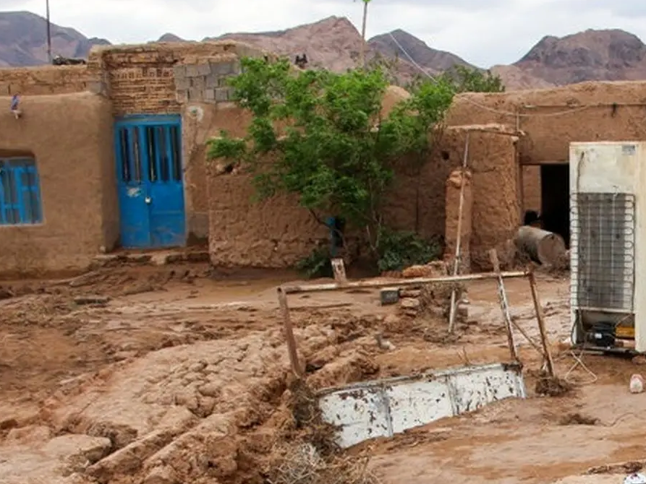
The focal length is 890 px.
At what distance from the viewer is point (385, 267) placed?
12.4 meters

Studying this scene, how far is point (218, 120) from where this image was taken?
14523 millimetres

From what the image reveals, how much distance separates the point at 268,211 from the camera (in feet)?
44.0

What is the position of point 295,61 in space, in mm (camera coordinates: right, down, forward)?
(-549, -3623, 17900)

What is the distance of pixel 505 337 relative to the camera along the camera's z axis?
29.1 feet

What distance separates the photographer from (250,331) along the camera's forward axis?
9244 mm

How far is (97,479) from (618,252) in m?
4.97

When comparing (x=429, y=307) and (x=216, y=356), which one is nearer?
(x=216, y=356)

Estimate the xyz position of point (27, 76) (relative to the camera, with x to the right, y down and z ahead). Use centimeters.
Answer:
(-542, -305, 1656)

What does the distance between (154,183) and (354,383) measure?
10011mm

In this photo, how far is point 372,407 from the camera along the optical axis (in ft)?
20.3

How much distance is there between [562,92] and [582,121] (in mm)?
600

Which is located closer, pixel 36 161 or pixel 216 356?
pixel 216 356

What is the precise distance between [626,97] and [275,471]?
35.8 feet

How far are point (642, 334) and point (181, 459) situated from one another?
4.53 metres

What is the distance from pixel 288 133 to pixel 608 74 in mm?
46206

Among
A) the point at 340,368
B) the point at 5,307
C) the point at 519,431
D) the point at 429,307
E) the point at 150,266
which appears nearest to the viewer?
the point at 519,431

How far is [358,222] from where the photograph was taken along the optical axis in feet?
42.4

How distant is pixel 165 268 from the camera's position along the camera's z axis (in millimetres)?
14319

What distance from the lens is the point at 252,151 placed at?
41.9 ft

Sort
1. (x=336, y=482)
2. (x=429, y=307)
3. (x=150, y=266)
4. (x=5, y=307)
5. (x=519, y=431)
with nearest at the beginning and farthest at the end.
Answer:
(x=336, y=482)
(x=519, y=431)
(x=429, y=307)
(x=5, y=307)
(x=150, y=266)

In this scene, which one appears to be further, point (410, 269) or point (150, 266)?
point (150, 266)

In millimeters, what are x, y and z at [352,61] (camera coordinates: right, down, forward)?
(1746, -10653, 52558)
